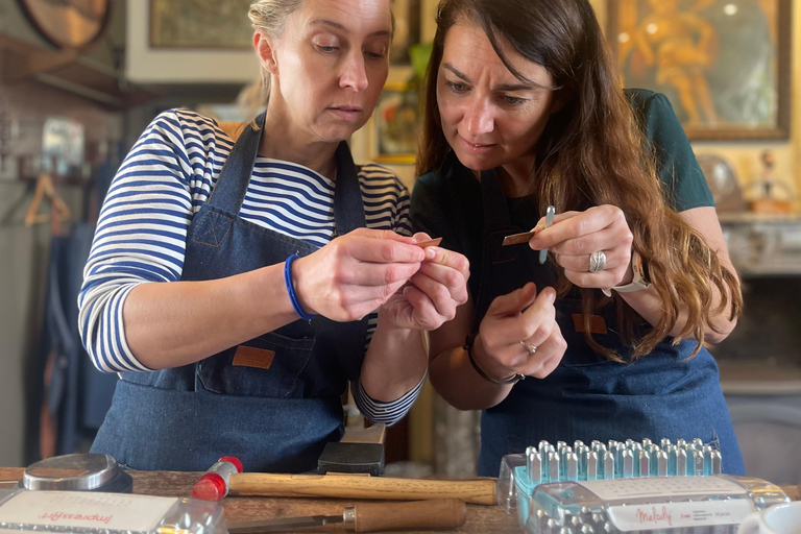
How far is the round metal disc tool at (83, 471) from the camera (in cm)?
79.7
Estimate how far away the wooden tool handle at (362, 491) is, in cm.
84.7
